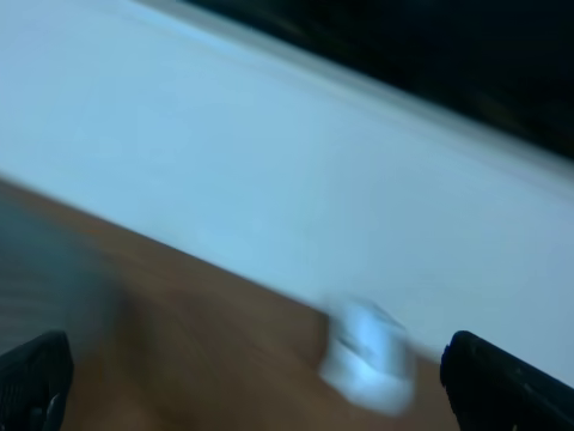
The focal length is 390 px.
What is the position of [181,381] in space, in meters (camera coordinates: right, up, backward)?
(-0.140, -0.219, -0.501)

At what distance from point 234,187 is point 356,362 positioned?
31.0 centimetres

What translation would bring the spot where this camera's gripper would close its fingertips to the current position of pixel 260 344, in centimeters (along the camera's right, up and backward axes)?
(-3.3, -16.3, -49.9)

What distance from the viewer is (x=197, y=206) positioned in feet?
2.047

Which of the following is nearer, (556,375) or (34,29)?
(34,29)

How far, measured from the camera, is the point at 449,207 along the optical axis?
552 mm

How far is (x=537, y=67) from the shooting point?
0.488 meters

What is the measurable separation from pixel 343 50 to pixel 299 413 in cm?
48.7

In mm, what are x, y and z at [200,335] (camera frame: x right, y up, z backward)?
(-129, -178, -566)

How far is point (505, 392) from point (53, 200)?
74.4 centimetres

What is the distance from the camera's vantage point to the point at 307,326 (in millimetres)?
657

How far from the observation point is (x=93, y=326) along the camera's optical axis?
510 mm

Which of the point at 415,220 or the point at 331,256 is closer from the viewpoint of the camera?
the point at 415,220

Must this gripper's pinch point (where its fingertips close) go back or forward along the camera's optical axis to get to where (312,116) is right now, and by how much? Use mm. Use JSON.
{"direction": "forward", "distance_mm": 423}

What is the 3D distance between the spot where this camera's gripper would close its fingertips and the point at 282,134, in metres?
0.466

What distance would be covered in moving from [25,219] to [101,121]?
0.212 m

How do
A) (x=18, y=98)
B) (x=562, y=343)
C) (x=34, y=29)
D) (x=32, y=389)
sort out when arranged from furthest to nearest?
(x=562, y=343) → (x=18, y=98) → (x=34, y=29) → (x=32, y=389)

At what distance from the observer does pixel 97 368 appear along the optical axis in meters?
0.471

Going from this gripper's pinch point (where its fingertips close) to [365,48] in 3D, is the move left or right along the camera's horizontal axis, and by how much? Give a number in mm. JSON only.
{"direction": "right", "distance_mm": 107}

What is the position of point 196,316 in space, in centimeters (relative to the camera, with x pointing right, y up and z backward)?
(-14.0, -15.5, -58.7)

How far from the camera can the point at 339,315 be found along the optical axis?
0.691 meters

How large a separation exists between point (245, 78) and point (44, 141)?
0.364m

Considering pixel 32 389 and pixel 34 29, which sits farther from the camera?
pixel 34 29

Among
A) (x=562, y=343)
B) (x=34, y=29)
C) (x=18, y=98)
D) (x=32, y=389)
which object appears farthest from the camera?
(x=562, y=343)

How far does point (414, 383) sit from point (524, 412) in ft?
2.128

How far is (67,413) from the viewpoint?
1.374ft

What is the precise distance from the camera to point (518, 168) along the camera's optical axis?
0.514 meters
